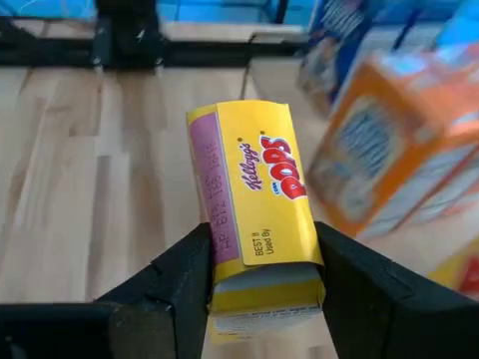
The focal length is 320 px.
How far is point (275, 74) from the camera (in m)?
0.39
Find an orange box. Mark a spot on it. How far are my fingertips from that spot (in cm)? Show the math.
Where the fingertips would meet: at (266, 235), depth ≈ 10.9 cm
Orange box: at (409, 130), depth ≈ 17.6 cm
Forward = object depth - fingertip depth = 17.6 - 10.9 = 6.7 cm
Right of the fingertips ≈ 8.5 cm
Down from the fingertips ≈ -4.6 cm
Straight-line distance = √(forward² + right² + down²) = √(6.7² + 8.5² + (-4.6)²) = 11.8 cm
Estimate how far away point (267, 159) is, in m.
0.10
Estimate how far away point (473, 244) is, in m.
0.17
